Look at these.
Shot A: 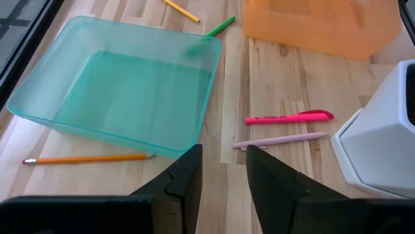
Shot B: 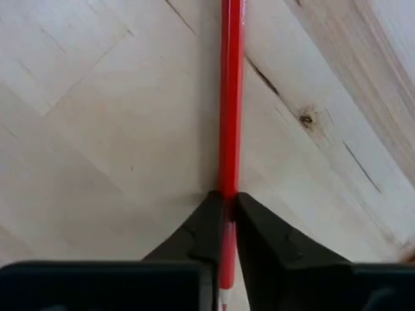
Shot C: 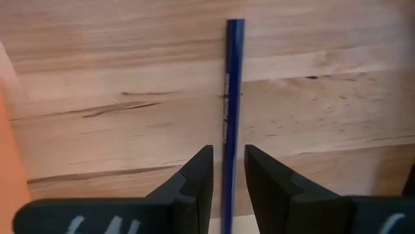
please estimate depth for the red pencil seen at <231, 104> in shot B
9.7 centimetres.
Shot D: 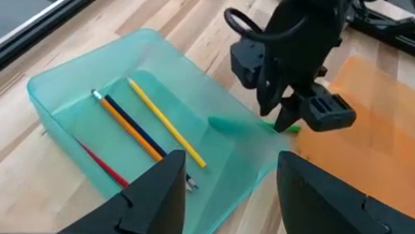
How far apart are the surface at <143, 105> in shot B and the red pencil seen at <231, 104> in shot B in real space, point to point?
3.1 centimetres.
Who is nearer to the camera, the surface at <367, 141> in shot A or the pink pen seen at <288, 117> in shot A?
The surface at <367, 141> in shot A.
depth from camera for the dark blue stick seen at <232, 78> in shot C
9.6 centimetres.
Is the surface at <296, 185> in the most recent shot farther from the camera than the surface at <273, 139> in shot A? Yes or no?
No.
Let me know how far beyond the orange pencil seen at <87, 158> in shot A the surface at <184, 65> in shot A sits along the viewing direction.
7.4 centimetres.
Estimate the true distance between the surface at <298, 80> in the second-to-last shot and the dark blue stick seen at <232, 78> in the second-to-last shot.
3.2 centimetres.
